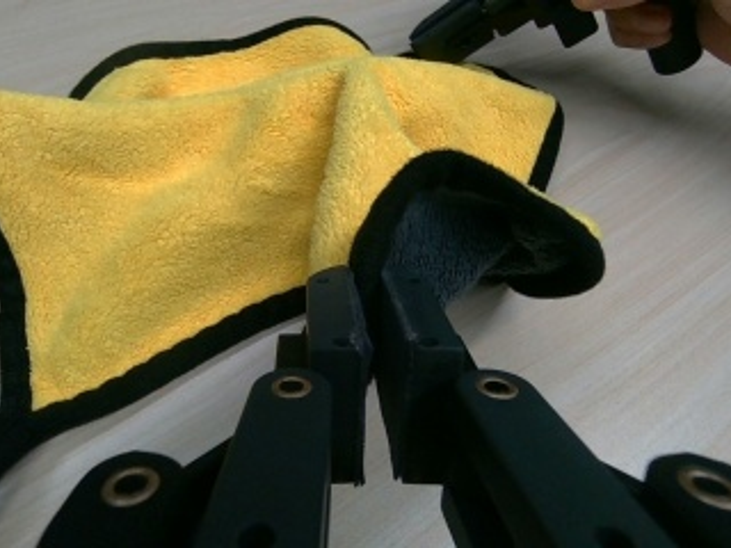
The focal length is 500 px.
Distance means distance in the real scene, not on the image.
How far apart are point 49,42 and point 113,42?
34 millimetres

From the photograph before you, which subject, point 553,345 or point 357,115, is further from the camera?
point 553,345

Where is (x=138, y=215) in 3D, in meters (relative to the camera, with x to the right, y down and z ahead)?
(-0.084, -0.022, 0.176)

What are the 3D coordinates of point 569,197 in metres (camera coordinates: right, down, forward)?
(0.100, -0.038, 0.254)

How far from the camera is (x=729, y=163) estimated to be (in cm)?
29.4

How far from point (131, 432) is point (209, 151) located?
0.351ft

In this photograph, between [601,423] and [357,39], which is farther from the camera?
[357,39]

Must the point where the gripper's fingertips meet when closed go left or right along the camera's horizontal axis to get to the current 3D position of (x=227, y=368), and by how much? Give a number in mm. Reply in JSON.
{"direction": "left", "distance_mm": 47}

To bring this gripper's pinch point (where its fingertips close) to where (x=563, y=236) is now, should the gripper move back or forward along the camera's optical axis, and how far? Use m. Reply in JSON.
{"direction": "forward", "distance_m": 0.038}

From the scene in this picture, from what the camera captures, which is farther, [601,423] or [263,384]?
[601,423]

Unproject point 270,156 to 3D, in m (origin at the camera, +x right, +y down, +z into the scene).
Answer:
(-0.036, -0.044, 0.183)

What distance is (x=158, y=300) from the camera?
0.556 ft

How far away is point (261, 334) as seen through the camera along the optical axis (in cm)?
18.0

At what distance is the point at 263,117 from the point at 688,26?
0.802ft

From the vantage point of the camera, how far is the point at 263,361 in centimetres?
17.3

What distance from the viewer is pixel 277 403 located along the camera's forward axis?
67 millimetres

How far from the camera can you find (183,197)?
0.589 feet

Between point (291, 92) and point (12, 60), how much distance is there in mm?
176

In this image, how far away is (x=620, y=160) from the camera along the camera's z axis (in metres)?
0.28

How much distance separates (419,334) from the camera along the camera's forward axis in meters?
0.08

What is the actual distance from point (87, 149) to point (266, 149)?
0.07 meters

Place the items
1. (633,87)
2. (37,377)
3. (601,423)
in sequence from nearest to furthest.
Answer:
(37,377) < (601,423) < (633,87)

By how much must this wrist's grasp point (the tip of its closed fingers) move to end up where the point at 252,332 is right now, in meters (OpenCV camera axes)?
(-0.041, 0.014, 0.065)

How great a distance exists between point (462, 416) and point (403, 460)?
0.70 inches

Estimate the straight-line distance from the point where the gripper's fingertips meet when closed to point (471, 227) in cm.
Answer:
6.7

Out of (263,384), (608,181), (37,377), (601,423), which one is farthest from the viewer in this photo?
(608,181)

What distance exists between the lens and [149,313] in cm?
16.8
